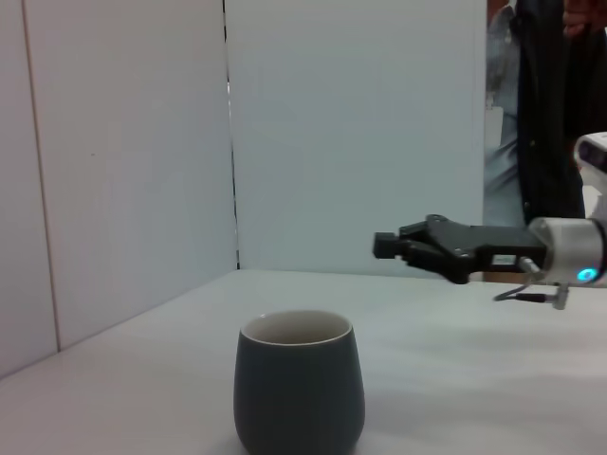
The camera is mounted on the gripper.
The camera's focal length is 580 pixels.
What is the depth value of the surface at (x=250, y=147) in centimeters? 93.7
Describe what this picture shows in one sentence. A dark grey cup with a pale interior stands on a white surface beside white panels, with a black and silver robot arm on the right and part of a person behind it.
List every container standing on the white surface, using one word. Cup
What's the depth to the cup at (x=299, y=392) in centimeters? 36.9
Tell me how far into the scene the surface at (x=603, y=359) sits, measured from the camera. Give it in centimeters. 54.5
How much farther from the viewer is the surface at (x=128, y=340) than the surface at (x=26, y=439) in centimeters? 21.2
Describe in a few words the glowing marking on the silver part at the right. A small bright blue light
